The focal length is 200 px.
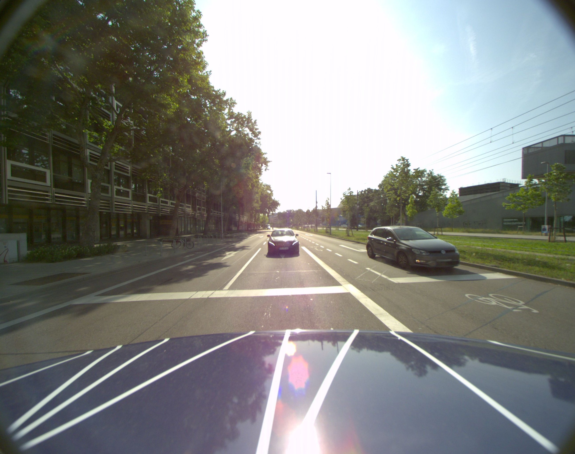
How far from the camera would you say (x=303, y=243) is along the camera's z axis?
18445 mm

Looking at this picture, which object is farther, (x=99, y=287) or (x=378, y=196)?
(x=378, y=196)

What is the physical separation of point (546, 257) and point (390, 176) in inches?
326

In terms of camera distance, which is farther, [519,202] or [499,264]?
[519,202]

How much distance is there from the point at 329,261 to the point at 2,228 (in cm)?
2319

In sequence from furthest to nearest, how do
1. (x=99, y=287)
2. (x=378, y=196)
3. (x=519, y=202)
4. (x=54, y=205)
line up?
(x=378, y=196) → (x=519, y=202) → (x=54, y=205) → (x=99, y=287)

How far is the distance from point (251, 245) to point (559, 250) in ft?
63.8

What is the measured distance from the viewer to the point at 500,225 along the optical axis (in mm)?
35155

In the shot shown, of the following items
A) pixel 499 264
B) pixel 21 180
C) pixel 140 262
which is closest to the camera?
pixel 499 264

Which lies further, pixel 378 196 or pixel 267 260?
pixel 378 196

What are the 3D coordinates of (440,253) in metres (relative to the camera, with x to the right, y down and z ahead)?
(4.54, 0.72, 6.05)

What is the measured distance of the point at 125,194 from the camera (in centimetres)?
2185

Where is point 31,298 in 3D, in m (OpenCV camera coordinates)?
(-6.61, 1.78, 5.20)

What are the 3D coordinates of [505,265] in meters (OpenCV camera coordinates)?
(7.23, 1.19, 6.74)

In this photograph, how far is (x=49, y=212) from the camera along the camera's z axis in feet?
56.8

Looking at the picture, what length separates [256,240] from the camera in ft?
78.1

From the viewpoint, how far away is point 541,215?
29317 mm

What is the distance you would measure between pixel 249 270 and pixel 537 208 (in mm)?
44341

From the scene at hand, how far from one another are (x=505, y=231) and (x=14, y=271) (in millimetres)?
49692

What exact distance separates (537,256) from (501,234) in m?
28.4

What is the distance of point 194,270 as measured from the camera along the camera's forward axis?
833 cm

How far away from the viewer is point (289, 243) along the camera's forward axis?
1166cm

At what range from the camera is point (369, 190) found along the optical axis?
257 feet
